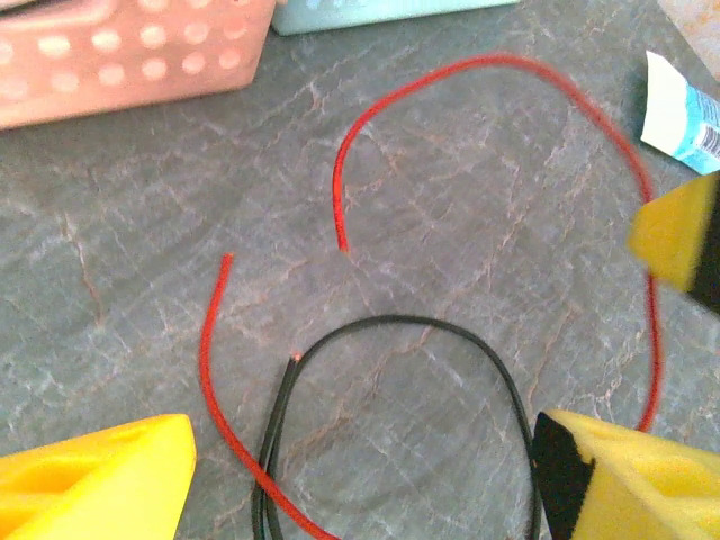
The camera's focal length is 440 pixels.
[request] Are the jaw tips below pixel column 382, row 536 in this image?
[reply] no
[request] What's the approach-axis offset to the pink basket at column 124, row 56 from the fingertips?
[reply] 9 centimetres
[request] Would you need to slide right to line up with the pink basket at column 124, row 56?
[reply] no
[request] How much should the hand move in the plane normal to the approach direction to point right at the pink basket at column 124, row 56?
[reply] left by 8 centimetres, then up by 7 centimetres
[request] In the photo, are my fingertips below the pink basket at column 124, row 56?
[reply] yes
